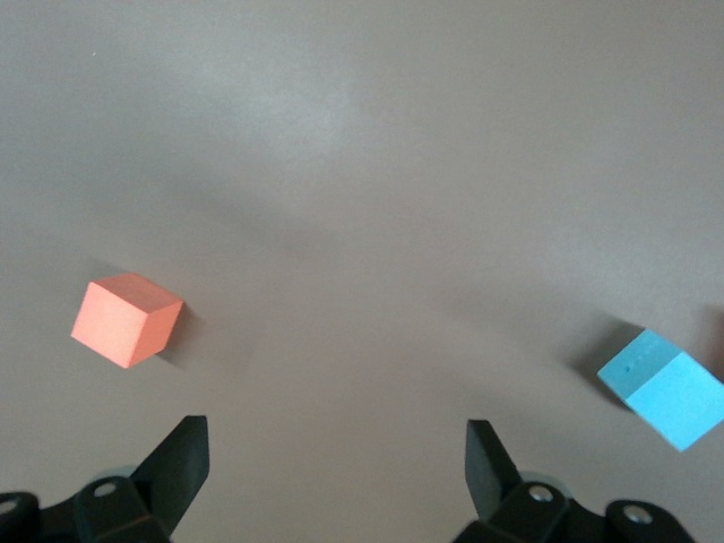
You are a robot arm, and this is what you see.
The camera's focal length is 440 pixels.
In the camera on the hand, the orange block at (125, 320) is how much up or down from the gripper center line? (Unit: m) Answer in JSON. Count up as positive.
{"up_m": 0.002}
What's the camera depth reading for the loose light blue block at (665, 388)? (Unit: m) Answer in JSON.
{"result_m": 0.337}
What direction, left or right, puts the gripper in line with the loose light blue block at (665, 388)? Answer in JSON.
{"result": "right"}
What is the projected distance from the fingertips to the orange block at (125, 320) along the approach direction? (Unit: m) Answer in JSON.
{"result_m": 0.231}
